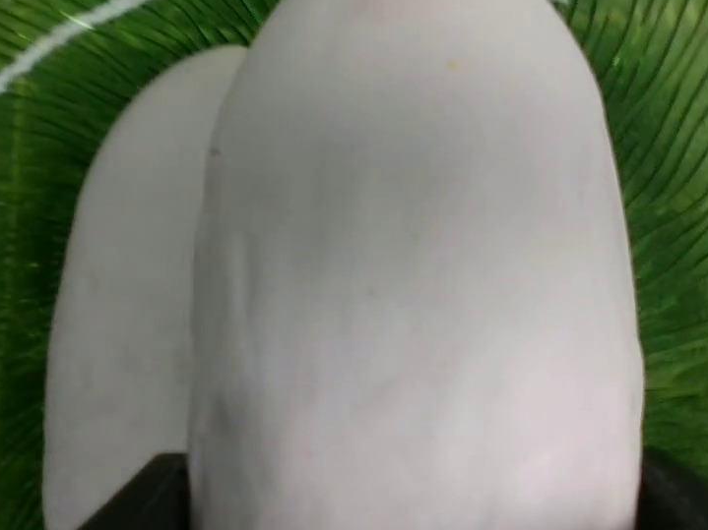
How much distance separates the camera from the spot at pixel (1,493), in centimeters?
23.0
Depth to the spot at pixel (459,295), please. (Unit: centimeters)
9.4
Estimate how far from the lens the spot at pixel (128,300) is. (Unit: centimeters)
16.7
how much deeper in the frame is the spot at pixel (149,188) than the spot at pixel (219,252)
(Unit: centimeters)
6.3
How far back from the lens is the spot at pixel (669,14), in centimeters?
16.7
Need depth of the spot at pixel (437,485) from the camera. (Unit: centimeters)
9.1
